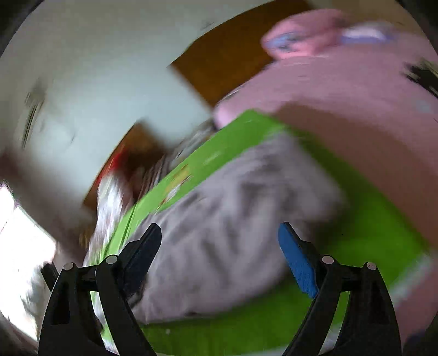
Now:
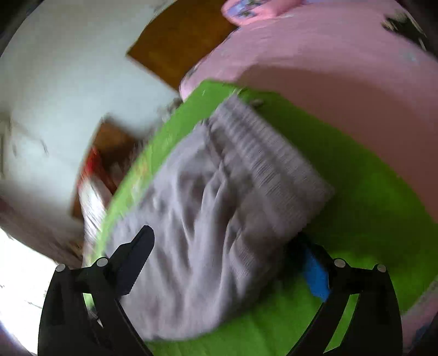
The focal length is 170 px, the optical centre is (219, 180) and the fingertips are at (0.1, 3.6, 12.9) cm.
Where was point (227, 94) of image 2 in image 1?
[270, 126]
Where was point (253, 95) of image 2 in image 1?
[296, 132]
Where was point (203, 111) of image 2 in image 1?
[250, 136]
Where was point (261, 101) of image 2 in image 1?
[304, 138]
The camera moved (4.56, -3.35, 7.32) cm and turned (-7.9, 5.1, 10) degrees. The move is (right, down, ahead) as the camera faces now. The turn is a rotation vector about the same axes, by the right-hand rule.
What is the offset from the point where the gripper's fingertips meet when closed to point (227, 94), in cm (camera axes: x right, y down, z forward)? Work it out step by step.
Same point in image 1: (270, 126)
Lens distortion: too large to triangulate
Estimated depth ≈ 28.0 cm
Right of the camera ≈ 1.5 cm
Down from the camera ≈ -15.8 cm
Offset = (right, down, depth) - fingertips = (1.5, -15.8, 28.0) - (0.1, 3.6, 12.9) = (1.4, -19.4, 15.1) cm
Between the fingers? no
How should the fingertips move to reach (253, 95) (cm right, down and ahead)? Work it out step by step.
Same point in image 1: (296, 132)
Lens distortion: too large to triangulate
Estimated depth ≈ 22.0 cm
Right of the camera ≈ 4.9 cm
Down from the camera ≈ -12.4 cm
Offset = (right, down, depth) - fingertips = (4.9, -12.4, 22.0) - (0.1, 3.6, 12.9) = (4.8, -16.0, 9.1) cm
Between the fingers? no
